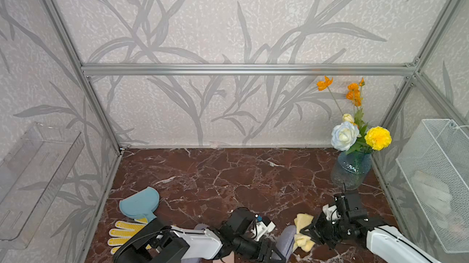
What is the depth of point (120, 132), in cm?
120.0
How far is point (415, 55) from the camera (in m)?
0.940
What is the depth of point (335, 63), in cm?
96.9
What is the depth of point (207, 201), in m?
1.058
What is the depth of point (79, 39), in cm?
89.2
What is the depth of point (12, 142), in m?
0.695
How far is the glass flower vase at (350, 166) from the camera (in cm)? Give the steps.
True span ≈ 12.1 cm
Opposite edges: (335, 159), (365, 174)
Apparent span = √((365 − 335)² + (174 − 159)²) = 34 px
Focal length ≈ 270 px
Depth = focal length × true span / apparent span = 270 × 12.1 / 34 = 96.1 cm
